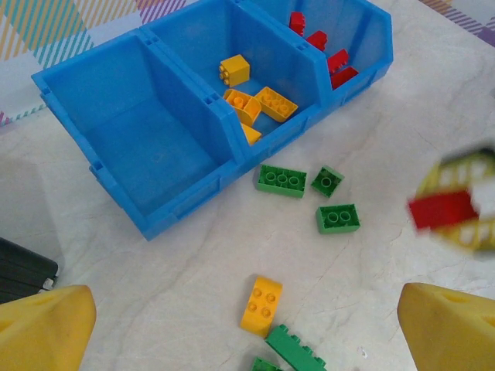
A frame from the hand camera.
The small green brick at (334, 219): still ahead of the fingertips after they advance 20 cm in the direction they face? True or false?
True
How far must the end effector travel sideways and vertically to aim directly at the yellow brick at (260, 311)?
Right: 1.8 cm, down: 19.8 cm
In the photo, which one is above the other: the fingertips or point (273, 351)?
The fingertips
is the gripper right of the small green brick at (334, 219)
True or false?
False
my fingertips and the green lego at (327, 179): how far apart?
34.9 cm
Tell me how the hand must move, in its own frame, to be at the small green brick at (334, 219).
Right: 11.7 cm, down: 13.7 cm, forward: 26.3 cm
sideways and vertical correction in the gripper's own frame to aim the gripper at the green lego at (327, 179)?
Right: 11.6 cm, down: 10.3 cm
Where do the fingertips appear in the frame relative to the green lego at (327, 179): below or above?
Below
